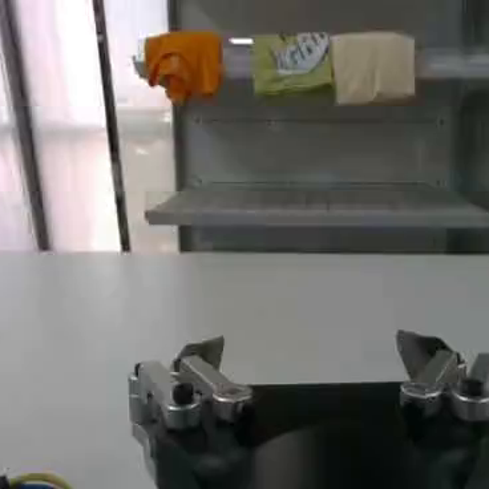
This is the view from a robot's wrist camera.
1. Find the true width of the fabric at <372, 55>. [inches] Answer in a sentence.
The fabric at <372, 55> is roughly 7.3 inches across.
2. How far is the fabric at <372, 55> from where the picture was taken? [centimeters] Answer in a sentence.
Measured from the camera, the fabric at <372, 55> is 101.5 centimeters away.
